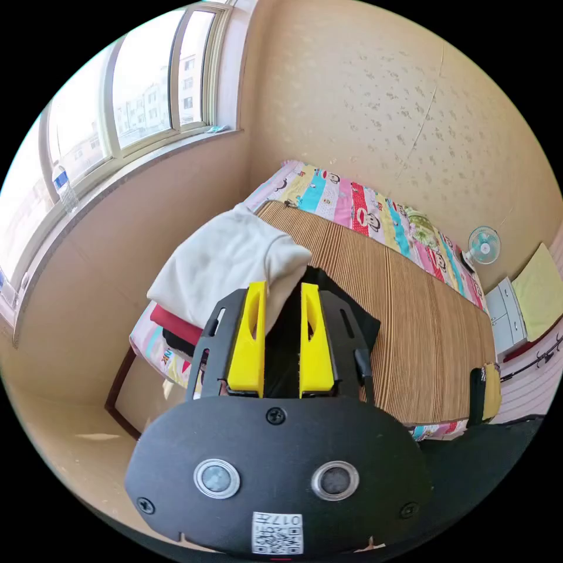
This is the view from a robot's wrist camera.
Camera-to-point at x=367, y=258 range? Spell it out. Sixty-two centimetres.
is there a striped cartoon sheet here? Yes.
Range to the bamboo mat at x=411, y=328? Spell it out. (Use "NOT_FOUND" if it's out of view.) Fifty centimetres.
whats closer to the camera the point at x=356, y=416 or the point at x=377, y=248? The point at x=356, y=416.
